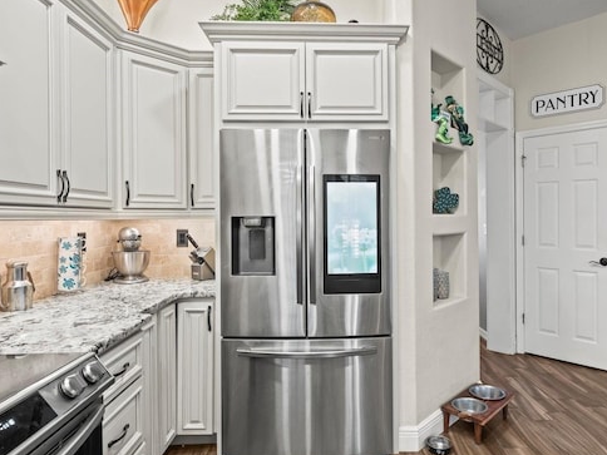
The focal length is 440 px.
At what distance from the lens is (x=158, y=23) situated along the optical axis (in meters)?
3.20

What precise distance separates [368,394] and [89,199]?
66.9 inches

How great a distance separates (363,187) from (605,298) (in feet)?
8.62

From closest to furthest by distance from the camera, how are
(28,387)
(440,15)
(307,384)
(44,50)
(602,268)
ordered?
(28,387), (44,50), (307,384), (440,15), (602,268)

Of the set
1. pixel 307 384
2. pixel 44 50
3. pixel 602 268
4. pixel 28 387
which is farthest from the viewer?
pixel 602 268

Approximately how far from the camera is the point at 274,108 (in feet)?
7.72

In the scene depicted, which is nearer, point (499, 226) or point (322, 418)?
point (322, 418)

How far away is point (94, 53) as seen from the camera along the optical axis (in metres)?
2.30

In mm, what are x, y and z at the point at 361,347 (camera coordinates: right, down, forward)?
(306, 625, 2273)

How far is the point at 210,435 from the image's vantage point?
257 centimetres

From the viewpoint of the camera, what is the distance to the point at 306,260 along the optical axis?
2261 millimetres

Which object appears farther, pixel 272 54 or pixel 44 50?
pixel 272 54

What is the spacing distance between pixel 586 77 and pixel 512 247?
1.59 meters

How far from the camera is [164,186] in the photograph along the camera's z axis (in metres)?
2.73

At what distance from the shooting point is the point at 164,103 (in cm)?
273

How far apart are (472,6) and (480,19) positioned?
71 cm

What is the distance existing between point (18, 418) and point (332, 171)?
1618 mm

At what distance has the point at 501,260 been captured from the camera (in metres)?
4.04

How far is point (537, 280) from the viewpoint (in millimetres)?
3884

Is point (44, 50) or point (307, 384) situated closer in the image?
point (44, 50)

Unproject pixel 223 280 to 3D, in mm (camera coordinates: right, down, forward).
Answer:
(-402, 271, 2308)

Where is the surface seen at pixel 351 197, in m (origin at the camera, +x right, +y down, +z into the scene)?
(0.25, -0.16, 2.28)

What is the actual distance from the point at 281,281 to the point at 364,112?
99cm
